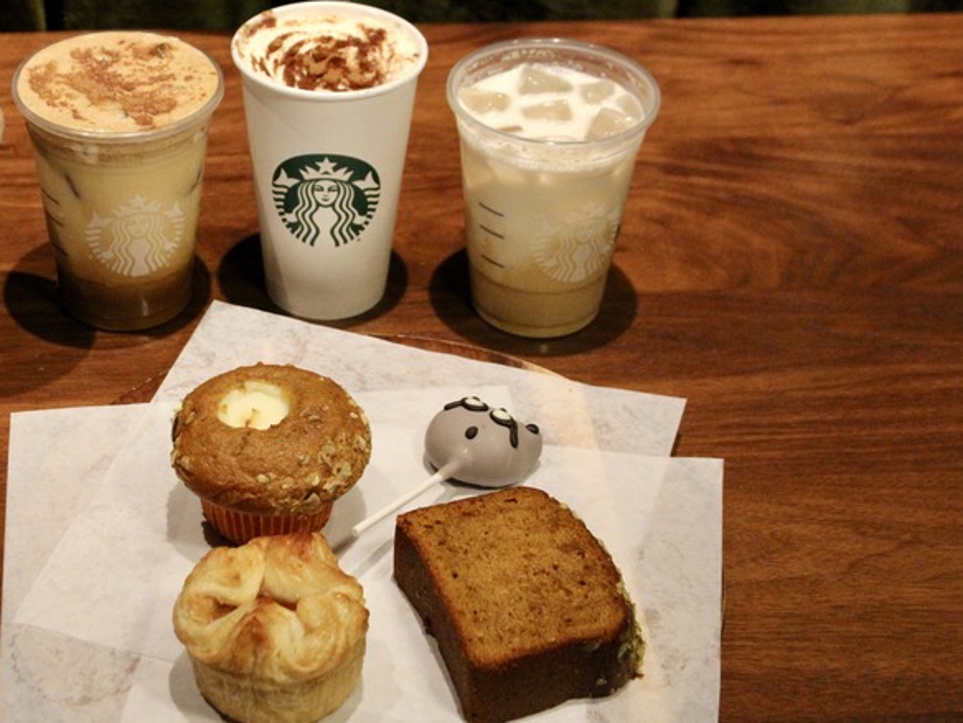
1. Estimate the physical length of the clear plastic cup at (546, 174) from the picture.
Tip to tip, the clear plastic cup at (546, 174) measures about 14.0 cm.
2. Quick check: width of the muffin at (269, 449)?
The true width of the muffin at (269, 449) is 8.4 cm.
3. If I drew a straight line from the muffin at (269, 449) to the clear plastic cup at (546, 174), how long would it be?
A straight line from the muffin at (269, 449) to the clear plastic cup at (546, 174) would be 18.8 cm long.
